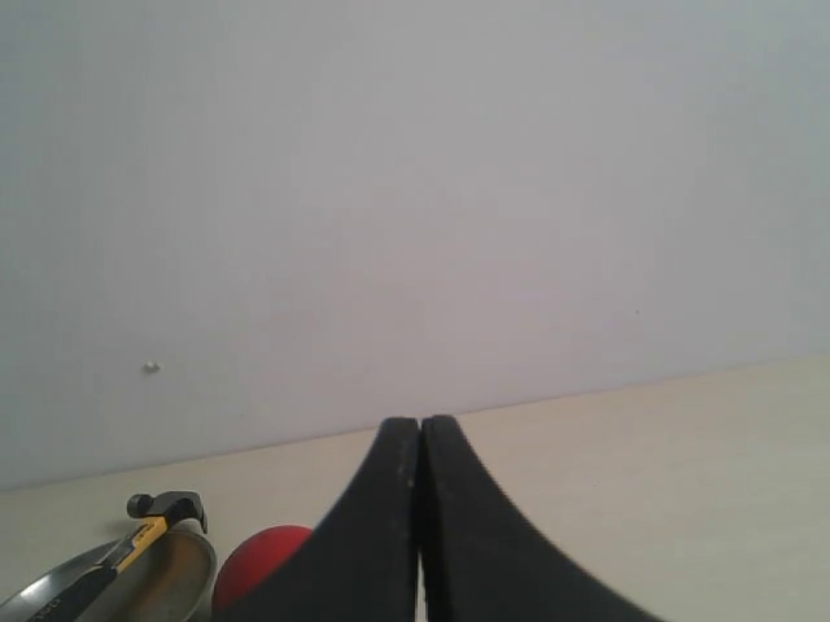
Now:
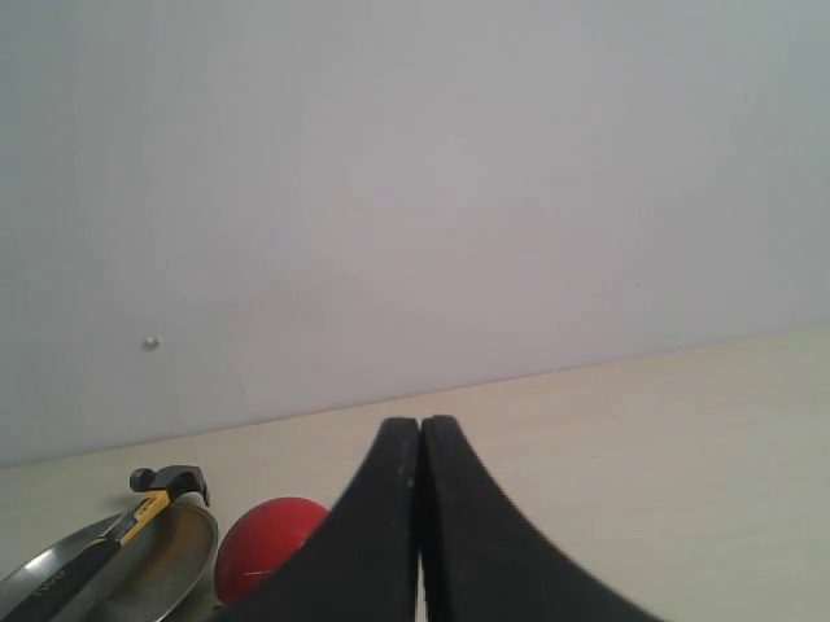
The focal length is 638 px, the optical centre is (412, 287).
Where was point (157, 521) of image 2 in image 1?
[154, 548]
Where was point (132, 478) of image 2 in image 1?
[130, 504]
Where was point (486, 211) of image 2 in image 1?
[486, 238]
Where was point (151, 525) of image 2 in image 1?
[148, 552]
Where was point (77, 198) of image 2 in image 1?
[80, 224]
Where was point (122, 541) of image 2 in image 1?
[119, 568]
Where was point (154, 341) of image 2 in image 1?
[154, 365]
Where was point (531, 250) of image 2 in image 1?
[529, 276]
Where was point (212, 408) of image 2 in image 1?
[210, 433]
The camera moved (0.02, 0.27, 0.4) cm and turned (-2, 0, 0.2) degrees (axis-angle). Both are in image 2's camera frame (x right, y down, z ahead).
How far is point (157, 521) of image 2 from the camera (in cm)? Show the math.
Match in image 1: (154, 548)
Lens distortion: small
With the camera's turn undone = (154, 548) rotated by (2, 0, -0.2) degrees = (158, 523)
Disparity in y = 523 − 521 = 2 px, too small to triangulate
Depth ≈ 58.0 cm
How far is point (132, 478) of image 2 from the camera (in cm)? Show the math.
Match in image 1: (130, 504)
Lens distortion: small
With the camera's turn undone = (130, 504) rotated by (2, 0, -0.2) degrees = (134, 480)
Disparity in x = 134 − 132 = 2 px, too small to triangulate
Depth ≈ 63.3 cm
